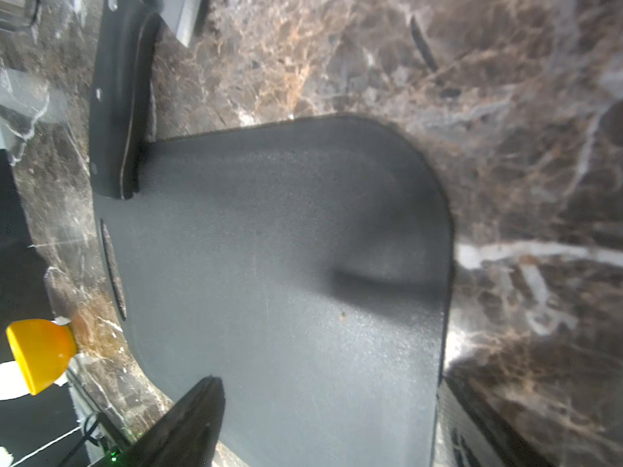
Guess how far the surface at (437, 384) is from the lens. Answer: 93 millimeters
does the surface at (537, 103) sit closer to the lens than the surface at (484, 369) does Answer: Yes
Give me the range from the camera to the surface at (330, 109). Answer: 94 millimeters
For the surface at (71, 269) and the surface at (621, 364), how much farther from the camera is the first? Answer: 302 millimeters
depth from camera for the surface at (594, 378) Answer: 68 millimeters
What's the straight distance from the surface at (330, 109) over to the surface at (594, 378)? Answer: 111 millimeters
